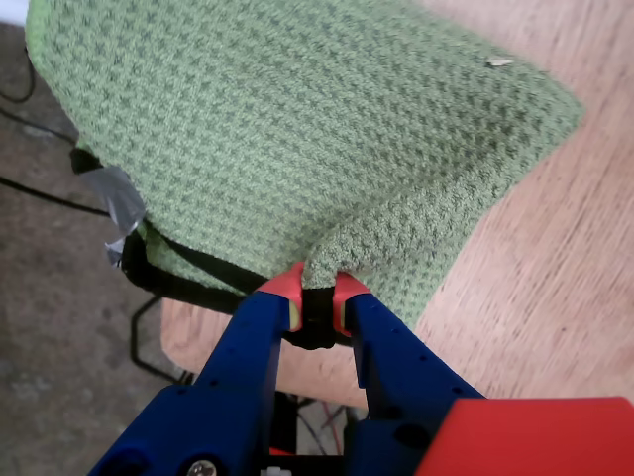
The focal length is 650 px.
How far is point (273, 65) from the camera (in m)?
0.198
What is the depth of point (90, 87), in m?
0.190
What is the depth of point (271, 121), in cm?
20.2
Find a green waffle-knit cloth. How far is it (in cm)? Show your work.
Position in the image: (331, 134)
Edge pixels: (55, 93), (511, 185)
Apparent span = sqrt((511 - 55)^2 + (185 - 93)^2) = 465 px
True span: about 14.2 cm
Depth = focal length * true span / apparent span = 650 * 14.2 / 465 = 19.8 cm
